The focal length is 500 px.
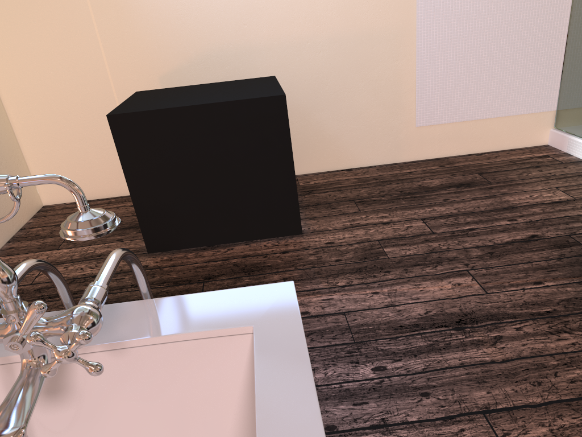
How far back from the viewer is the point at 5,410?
0.62 meters

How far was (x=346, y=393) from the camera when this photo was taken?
1.67 m

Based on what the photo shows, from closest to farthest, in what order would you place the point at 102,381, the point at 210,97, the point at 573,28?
the point at 102,381
the point at 210,97
the point at 573,28

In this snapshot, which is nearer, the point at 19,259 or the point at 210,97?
the point at 210,97

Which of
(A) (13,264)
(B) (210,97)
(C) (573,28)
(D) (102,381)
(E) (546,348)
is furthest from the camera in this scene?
(C) (573,28)

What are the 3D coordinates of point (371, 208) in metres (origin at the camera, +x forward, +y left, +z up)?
(3.07, -0.49, 0.18)

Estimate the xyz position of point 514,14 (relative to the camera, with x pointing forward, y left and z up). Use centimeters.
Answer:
(345, -153, 154)

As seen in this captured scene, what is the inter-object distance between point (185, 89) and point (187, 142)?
641 millimetres

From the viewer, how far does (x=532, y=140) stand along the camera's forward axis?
3872mm

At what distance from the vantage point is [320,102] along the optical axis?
11.8 feet

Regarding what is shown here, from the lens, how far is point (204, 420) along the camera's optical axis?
3.12 feet

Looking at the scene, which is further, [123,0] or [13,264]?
[123,0]

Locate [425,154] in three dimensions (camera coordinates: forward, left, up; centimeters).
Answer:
(384, -103, 64)

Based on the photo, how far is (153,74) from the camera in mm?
3413

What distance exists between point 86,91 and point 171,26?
731mm

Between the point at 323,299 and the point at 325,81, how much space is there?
1.92 m

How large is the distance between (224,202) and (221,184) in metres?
0.11

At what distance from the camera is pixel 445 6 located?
11.1 feet

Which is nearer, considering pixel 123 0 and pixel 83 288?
pixel 83 288

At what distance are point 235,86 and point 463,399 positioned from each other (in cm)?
211

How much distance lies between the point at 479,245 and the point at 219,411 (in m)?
1.90

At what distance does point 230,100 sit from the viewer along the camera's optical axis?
245 centimetres

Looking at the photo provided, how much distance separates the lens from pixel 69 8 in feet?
10.5
